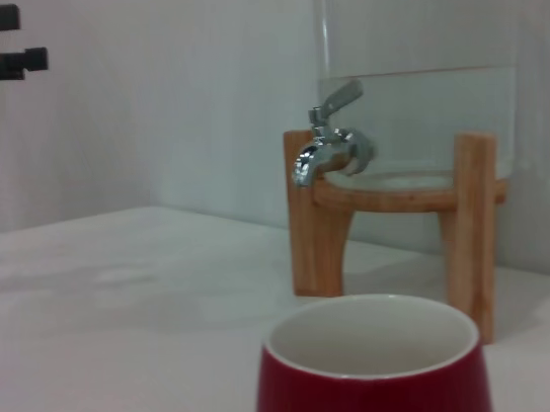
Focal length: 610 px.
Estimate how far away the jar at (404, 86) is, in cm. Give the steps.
Actual size ≈ 13.9 cm
Edges: (319, 86), (515, 86)
Apparent size = 515 − 319 = 196 px
Distance from the camera = focal length × actual size / apparent size = 610 × 13.9 / 196 = 43.3 cm
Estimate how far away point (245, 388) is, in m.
0.379
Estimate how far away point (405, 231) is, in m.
0.669
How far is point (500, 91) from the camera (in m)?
0.431
